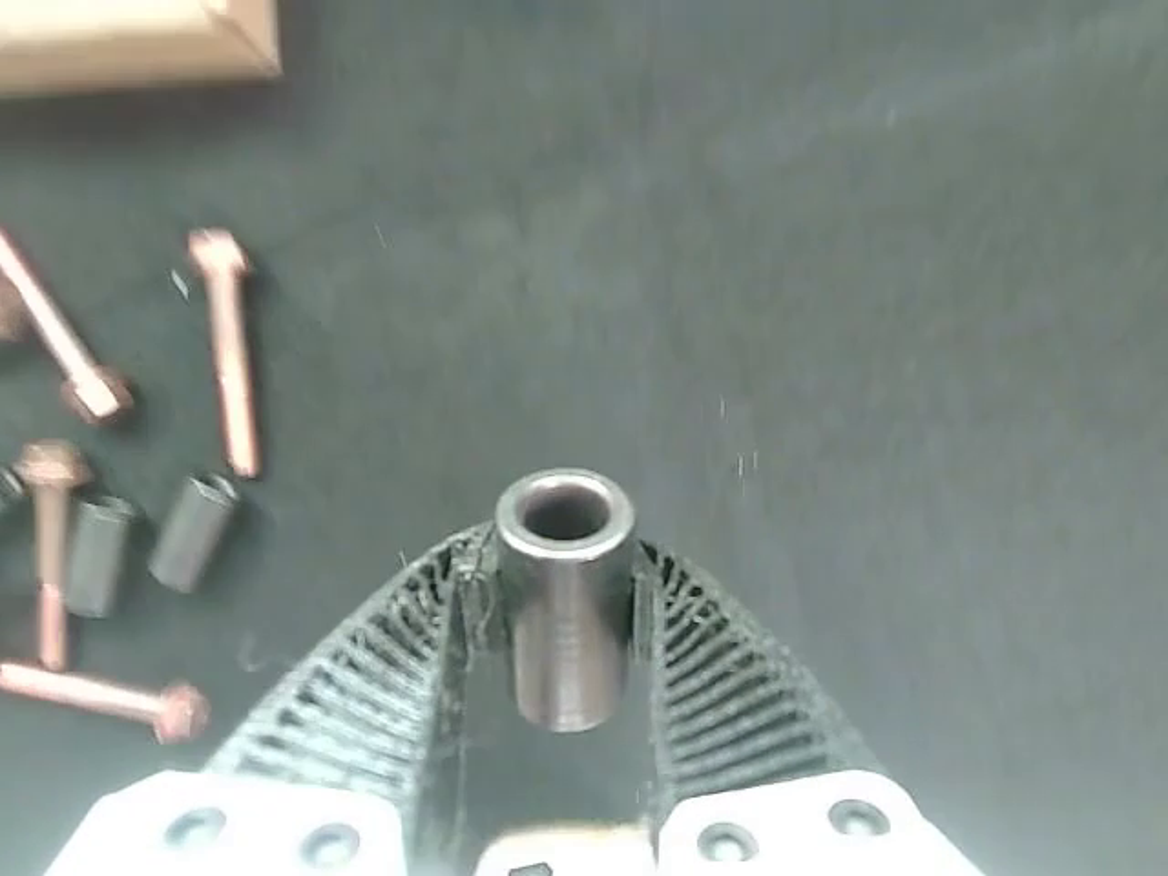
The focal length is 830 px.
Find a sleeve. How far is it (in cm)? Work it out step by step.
Pixel: (568, 623)
Edges: (505, 604), (632, 597)
Size in pixels = sqrt((632 - 505)^2 + (604 - 597)^2) = 127 px
Physical size ≈ 1.9 cm
Depth = focal length * physical size / size in pixels = 830 * 1.9 / 127 = 12.4 cm
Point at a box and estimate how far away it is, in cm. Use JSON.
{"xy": [110, 37], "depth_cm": 25.0}
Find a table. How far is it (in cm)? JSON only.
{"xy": [876, 274], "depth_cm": 27.0}
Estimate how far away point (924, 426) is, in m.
0.270
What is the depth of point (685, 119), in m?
0.273
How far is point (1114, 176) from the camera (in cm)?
26.3
